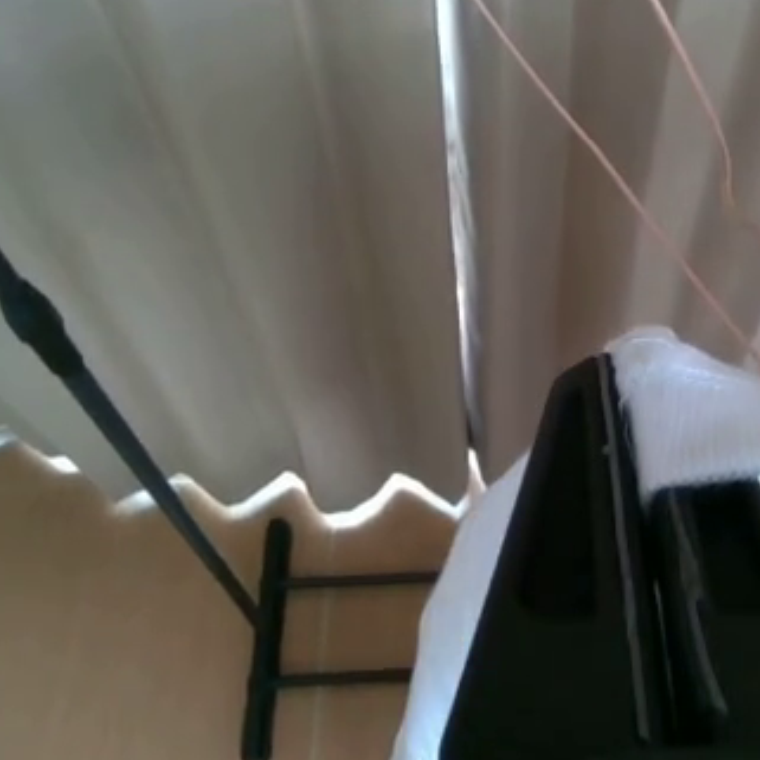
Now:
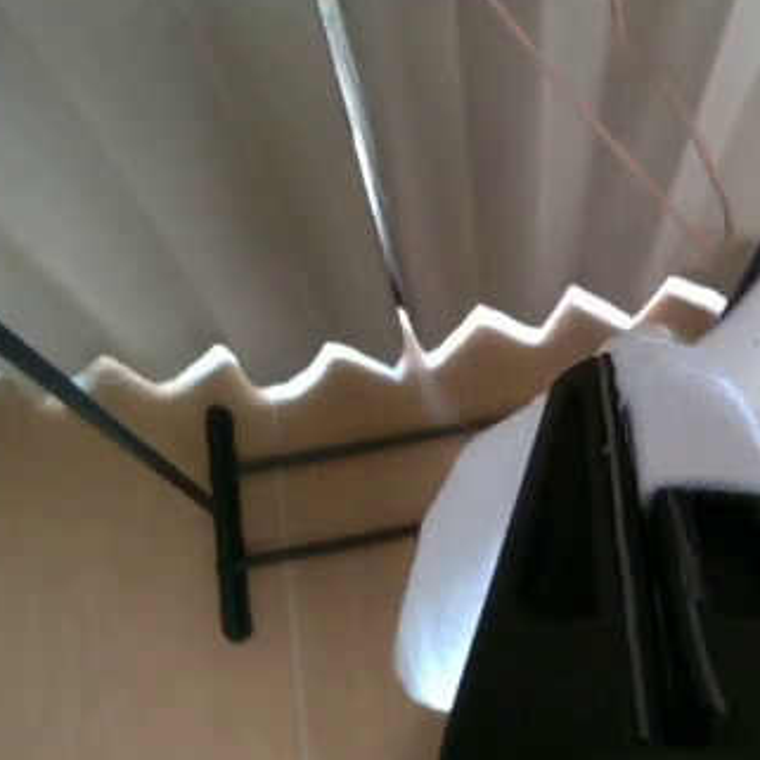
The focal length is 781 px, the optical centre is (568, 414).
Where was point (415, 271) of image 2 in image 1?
[493, 412]
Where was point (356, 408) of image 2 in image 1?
[412, 542]
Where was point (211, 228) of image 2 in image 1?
[310, 347]
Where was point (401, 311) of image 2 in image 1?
[471, 451]
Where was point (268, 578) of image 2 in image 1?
[297, 702]
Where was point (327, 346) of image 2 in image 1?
[395, 477]
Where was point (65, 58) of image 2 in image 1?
[217, 183]
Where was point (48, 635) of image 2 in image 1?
[68, 734]
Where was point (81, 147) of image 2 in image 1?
[211, 262]
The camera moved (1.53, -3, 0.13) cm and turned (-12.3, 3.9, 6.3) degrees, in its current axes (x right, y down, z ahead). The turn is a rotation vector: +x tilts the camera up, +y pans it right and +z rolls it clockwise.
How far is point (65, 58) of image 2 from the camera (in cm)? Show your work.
In image 1: (217, 183)
Lens distortion: too large to triangulate
Estimated depth ≈ 71.3 cm
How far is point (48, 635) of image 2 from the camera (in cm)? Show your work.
In image 1: (68, 734)
Lens distortion: too large to triangulate
Estimated depth ≈ 123.5 cm
